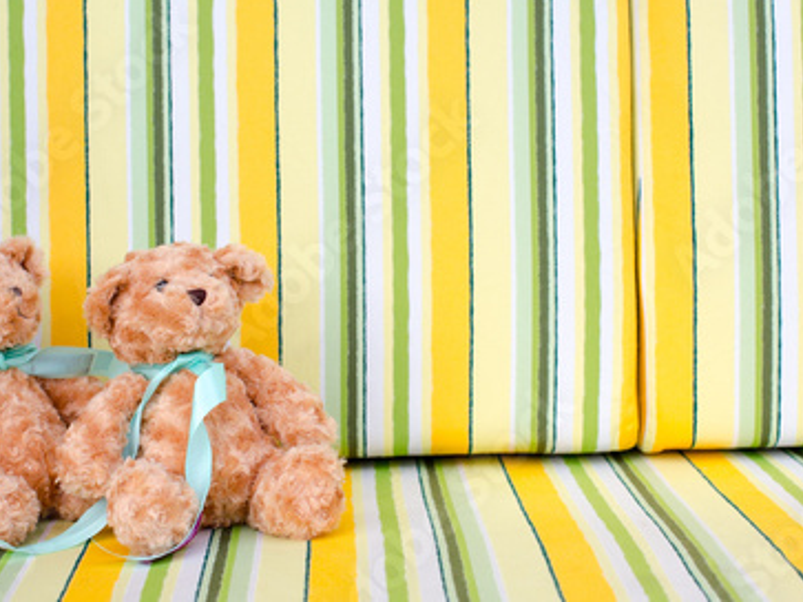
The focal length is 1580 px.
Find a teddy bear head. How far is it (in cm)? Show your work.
Location: (175, 299)
Edge pixels: (89, 324), (268, 273)
Size in pixels = √((268 - 89)² + (324 - 273)²) = 186 px
True size ≈ 14.6 cm
Distance = focal length × true size / size in pixels = 1580 × 14.6 / 186 = 124.0 cm
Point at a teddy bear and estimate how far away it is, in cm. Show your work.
Location: (240, 428)
Edge pixels: (138, 253), (259, 530)
Size in pixels = √((259 - 138)² + (530 - 253)²) = 302 px
True size ≈ 23.6 cm
Distance = focal length × true size / size in pixels = 1580 × 23.6 / 302 = 123.5 cm
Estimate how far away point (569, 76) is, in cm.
139.9
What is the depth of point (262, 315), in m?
1.38
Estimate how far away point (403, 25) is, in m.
1.39
